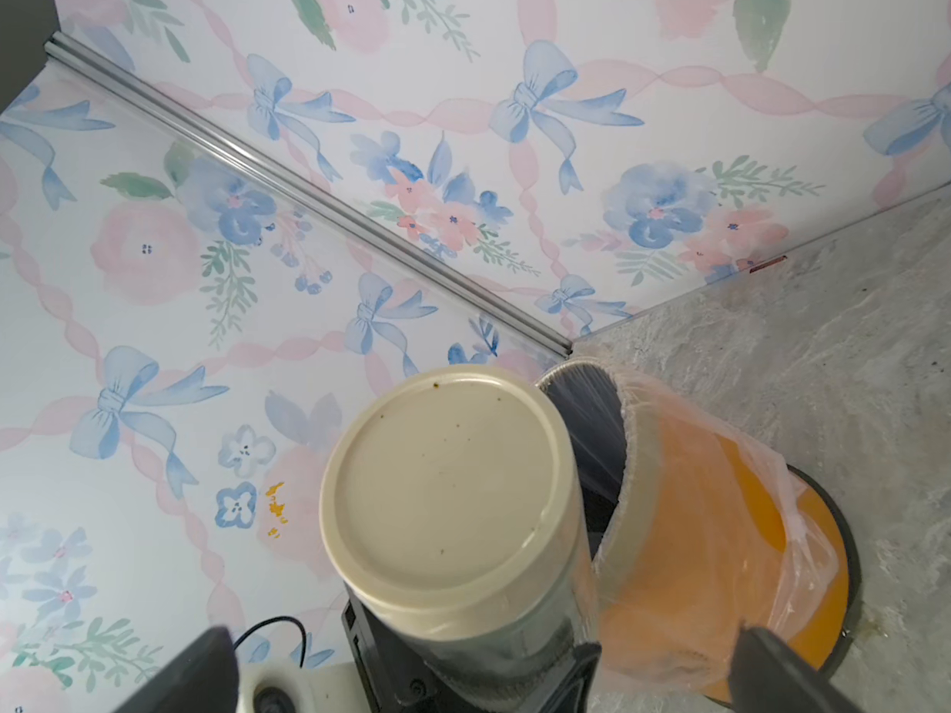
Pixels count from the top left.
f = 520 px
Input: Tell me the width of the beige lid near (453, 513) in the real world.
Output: approx. 74 mm
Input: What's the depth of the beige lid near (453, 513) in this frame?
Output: approx. 149 mm
